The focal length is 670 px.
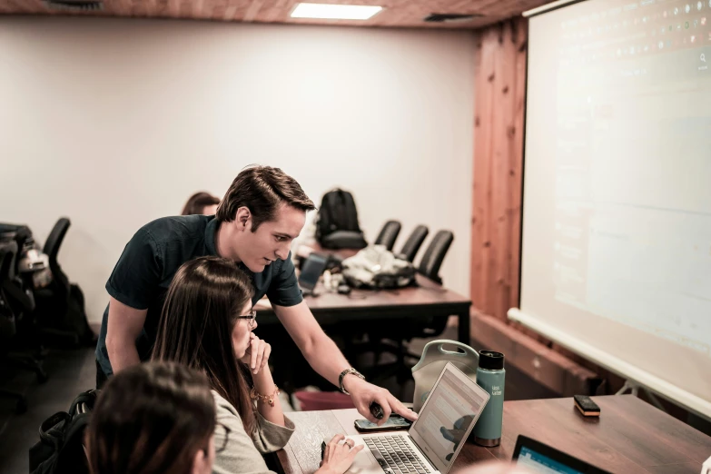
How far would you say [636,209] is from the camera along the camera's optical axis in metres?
3.17

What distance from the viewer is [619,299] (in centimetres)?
330

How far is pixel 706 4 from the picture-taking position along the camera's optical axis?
271 centimetres

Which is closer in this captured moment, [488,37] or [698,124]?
[698,124]

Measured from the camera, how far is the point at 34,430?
3.64 metres

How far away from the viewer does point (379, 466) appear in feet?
5.38

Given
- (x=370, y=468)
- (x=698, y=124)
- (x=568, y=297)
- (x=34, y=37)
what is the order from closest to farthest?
(x=370, y=468) → (x=698, y=124) → (x=568, y=297) → (x=34, y=37)

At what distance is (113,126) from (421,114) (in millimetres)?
2727

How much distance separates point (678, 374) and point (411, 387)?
1828 mm

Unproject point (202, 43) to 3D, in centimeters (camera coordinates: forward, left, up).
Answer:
(572, 130, 166)

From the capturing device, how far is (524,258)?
427cm

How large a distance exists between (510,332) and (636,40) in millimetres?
2522

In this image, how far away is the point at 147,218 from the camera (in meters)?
5.84

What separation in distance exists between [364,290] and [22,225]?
3.02 metres

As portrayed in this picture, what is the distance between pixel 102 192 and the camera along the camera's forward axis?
18.7 ft

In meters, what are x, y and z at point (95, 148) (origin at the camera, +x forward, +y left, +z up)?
(5.66, 2.20, 0.75)

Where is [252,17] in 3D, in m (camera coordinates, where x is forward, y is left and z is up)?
(5.51, 0.84, 1.81)

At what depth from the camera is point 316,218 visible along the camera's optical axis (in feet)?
19.0

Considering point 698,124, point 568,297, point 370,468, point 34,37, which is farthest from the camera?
point 34,37

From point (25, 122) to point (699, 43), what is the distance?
16.3 feet

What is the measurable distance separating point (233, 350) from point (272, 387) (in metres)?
0.33

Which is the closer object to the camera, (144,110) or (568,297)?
(568,297)

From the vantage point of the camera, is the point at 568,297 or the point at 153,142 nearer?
the point at 568,297
